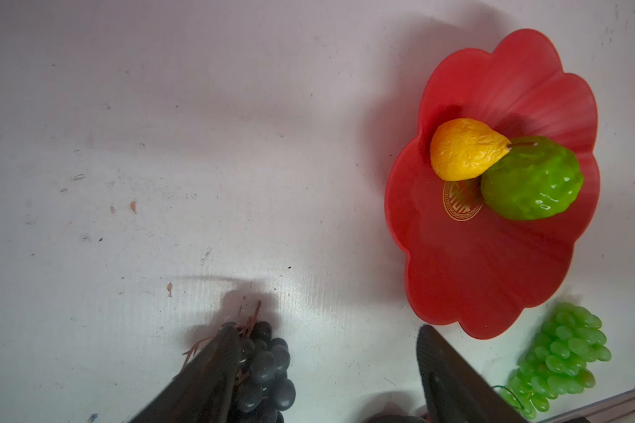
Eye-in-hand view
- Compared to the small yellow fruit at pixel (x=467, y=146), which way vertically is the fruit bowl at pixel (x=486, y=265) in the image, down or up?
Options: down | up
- down
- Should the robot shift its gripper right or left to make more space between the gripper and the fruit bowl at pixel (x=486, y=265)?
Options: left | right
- left
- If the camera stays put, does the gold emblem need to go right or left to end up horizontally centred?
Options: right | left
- left
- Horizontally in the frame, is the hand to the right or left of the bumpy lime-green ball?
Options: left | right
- left
